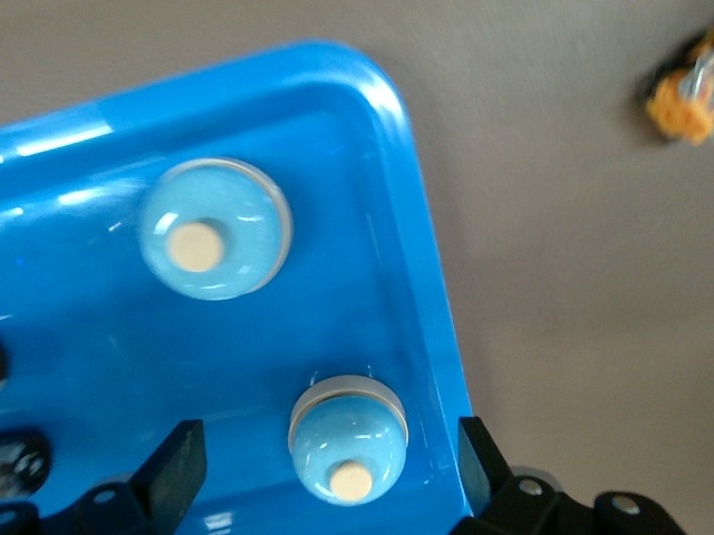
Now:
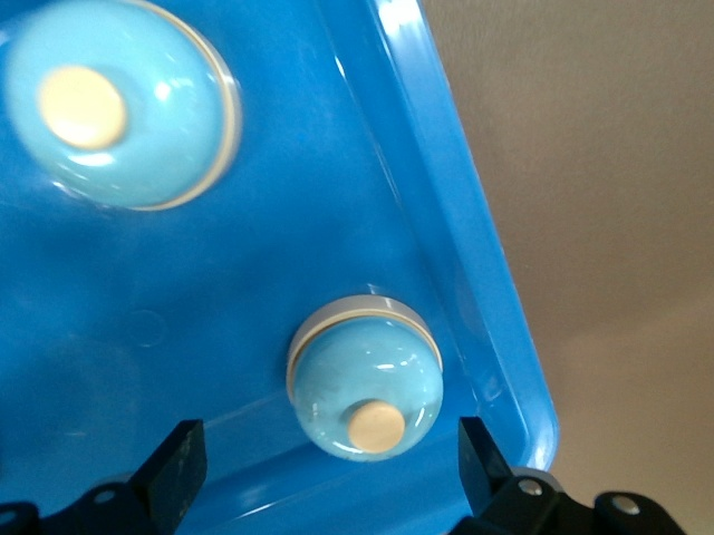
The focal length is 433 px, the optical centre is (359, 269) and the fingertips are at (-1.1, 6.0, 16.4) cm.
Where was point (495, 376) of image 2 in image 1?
[447, 451]
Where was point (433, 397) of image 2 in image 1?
[397, 463]
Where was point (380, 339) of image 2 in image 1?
[364, 414]
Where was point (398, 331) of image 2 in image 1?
[378, 409]
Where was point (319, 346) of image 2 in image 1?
[318, 412]
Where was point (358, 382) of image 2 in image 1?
[342, 445]
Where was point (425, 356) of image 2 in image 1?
[395, 430]
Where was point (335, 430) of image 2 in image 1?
[320, 478]
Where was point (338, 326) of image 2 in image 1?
[335, 399]
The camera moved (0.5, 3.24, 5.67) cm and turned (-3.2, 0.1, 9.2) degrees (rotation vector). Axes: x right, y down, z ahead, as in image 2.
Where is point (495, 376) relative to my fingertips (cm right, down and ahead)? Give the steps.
Same point in image 1: (447, 451)
Lens distortion: small, but the shift is too small to rely on once the turn is undone
Depth by eye ≈ 16.3 cm
Right of the camera = (x - centre x) × depth / focal length = (495 - 359) × 16.3 / 433 = 5.1 cm
Down from the camera = (y - centre y) × depth / focal length = (376 - 269) × 16.3 / 433 = 4.0 cm
Offset = (right, down, depth) - fingertips = (5.1, 4.0, 16.3) - (-1.1, 6.0, 16.4) = (6.2, -2.0, -0.1) cm
Between the fingers? no
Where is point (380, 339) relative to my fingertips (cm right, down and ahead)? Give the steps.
Same point in image 1: (364, 414)
Lens distortion: small
With the camera's turn undone = (364, 414) rotated by (3.2, -0.1, -9.2) degrees = (384, 385)
Parallax in y = 385 - 339 = 46 px
Pixels from centre = 385 - 269 = 116 px
Depth = (focal length × move down - pixels from centre × move ahead) / parallax = (433 × 3.24 - 116 × 5.67) / 46 = (1402.92 - 657.72) / 46 = 745.2 / 46 = 16.2 cm
Right of the camera = (x - centre x) × depth / focal length = (380 - 359) × 16.2 / 433 = 0.8 cm
Down from the camera = (y - centre y) × depth / focal length = (339 - 269) × 16.2 / 433 = 2.6 cm
Offset = (right, down, depth) - fingertips = (0.8, 2.6, 16.2) - (-1.1, 6.0, 16.4) = (1.9, -3.4, -0.2) cm
Between the fingers? no
